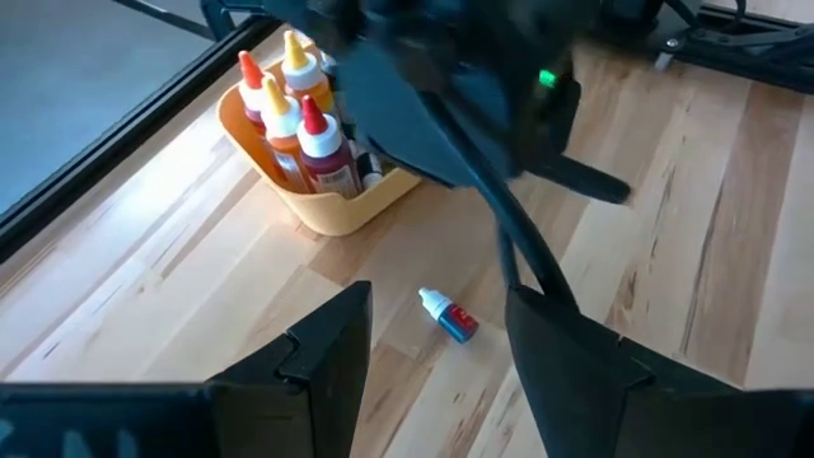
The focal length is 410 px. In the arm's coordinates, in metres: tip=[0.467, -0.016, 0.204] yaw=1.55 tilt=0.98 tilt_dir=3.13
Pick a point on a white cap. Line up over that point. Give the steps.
White cap: at (436, 300)
Where the gripper would land: (434, 438)
Gap right in the picture ≈ 0.004 m
Gap up in the picture ≈ 0.086 m
Picture right, in the arm's axes = (cos(yaw), sin(yaw)) = (cos(1.55), sin(1.55)) = (0.021, 1.000)
Picture up, in the arm's axes = (-sin(yaw), cos(yaw)) = (-1.000, 0.021)
Move = gap right × picture right + gap up × picture up = 0.004 × (0.021, 1.000) + 0.086 × (-1.000, 0.021) = (-0.086, 0.006) m
Target = tip + move = (0.467, -0.016) + (-0.086, 0.006) = (0.381, -0.010) m
Length of the move = √((-0.086)² + 0.006²) = 0.086 m
Lined up already (within 0.02 m)? 0.086 ≥ 0.02, so no
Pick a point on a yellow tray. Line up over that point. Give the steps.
Yellow tray: at (335, 215)
Where the gripper would land: (434, 438)
Gap right in the picture ≈ -0.069 m
Gap up in the picture ≈ 0.141 m
Picture right, in the arm's axes = (cos(yaw), sin(yaw)) = (cos(1.55), sin(1.55)) = (0.021, 1.000)
Picture up, in the arm's axes = (-sin(yaw), cos(yaw)) = (-1.000, 0.021)
Move = gap right × picture right + gap up × picture up = -0.069 × (0.021, 1.000) + 0.141 × (-1.000, 0.021) = (-0.142, -0.066) m
Target = tip + move = (0.467, -0.016) + (-0.142, -0.066) = (0.325, -0.082) m
Length of the move = √((-0.142)² + (-0.066)²) = 0.157 m
Lined up already (within 0.02 m)? 0.157 ≥ 0.02, so no
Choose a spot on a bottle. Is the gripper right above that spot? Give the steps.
Bottle: at (328, 163)
Where the gripper would land: (434, 438)
Gap right in the picture ≈ -0.069 m
Gap up in the picture ≈ 0.157 m
Picture right, in the arm's axes = (cos(yaw), sin(yaw)) = (cos(1.55), sin(1.55)) = (0.021, 1.000)
Picture up, in the arm's axes = (-sin(yaw), cos(yaw)) = (-1.000, 0.021)
Move = gap right × picture right + gap up × picture up = -0.069 × (0.021, 1.000) + 0.157 × (-1.000, 0.021) = (-0.158, -0.066) m
Target = tip + move = (0.467, -0.016) + (-0.158, -0.066) = (0.309, -0.082) m
Length of the move = √((-0.158)² + (-0.066)²) = 0.171 m
Lined up (within 0.02 m)? 0.171 ≥ 0.02, so no
